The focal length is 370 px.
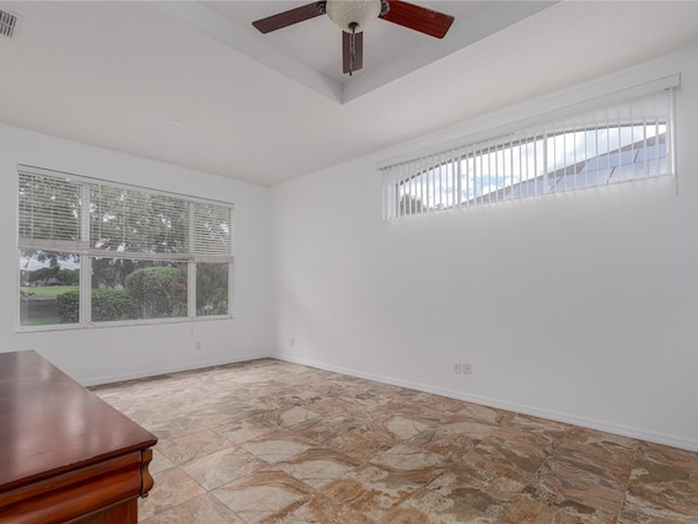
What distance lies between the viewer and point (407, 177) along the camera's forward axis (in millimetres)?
4310

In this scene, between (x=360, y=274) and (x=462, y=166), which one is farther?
(x=360, y=274)

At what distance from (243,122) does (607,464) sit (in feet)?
13.2

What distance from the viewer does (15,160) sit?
3808mm

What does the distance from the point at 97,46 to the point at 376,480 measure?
3.32 metres

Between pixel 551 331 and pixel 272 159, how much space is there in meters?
3.70

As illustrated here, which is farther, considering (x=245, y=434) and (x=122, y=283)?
(x=122, y=283)

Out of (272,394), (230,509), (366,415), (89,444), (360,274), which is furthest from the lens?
(360,274)

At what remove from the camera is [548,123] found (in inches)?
128

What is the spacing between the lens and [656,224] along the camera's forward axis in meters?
2.75

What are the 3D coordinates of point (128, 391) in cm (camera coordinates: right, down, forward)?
(-235, 138, 400)

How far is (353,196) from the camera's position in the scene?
4.87 metres

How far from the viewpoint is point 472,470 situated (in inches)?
92.0

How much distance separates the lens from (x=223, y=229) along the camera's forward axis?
18.4ft

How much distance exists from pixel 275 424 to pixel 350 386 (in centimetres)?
129

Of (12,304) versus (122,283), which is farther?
(122,283)

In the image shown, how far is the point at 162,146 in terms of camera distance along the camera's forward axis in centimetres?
436

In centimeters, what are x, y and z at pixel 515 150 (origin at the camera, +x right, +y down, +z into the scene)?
(154, -103, 346)

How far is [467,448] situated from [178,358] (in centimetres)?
388

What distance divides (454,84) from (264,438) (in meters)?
3.15

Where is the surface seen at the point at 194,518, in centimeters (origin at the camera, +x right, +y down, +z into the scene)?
(-78, 129, 189)

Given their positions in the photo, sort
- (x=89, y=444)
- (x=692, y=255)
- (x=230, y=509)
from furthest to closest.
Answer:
(x=692, y=255) > (x=230, y=509) > (x=89, y=444)

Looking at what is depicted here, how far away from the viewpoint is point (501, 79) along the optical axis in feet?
9.69
